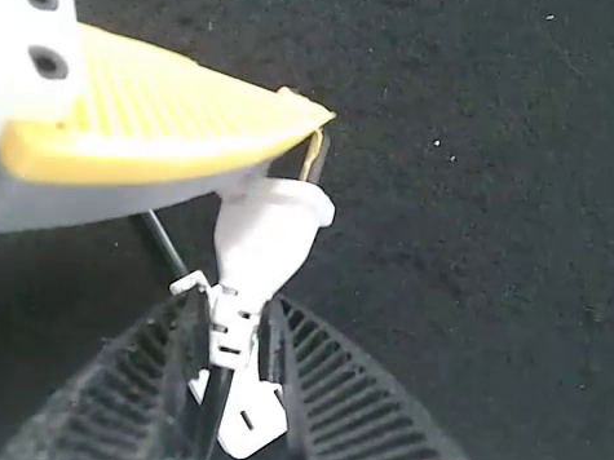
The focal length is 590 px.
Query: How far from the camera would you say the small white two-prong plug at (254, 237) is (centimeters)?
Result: I'd estimate 12.1 centimeters.
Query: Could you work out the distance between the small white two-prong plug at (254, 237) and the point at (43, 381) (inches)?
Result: About 4.0 inches, straight-line.
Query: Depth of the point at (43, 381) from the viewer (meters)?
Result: Maybe 0.177 meters.
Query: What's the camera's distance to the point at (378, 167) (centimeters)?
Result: That's 22.5 centimeters.
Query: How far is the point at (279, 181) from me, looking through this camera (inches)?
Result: 4.7 inches from the camera.
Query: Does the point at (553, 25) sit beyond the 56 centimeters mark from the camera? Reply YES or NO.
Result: NO
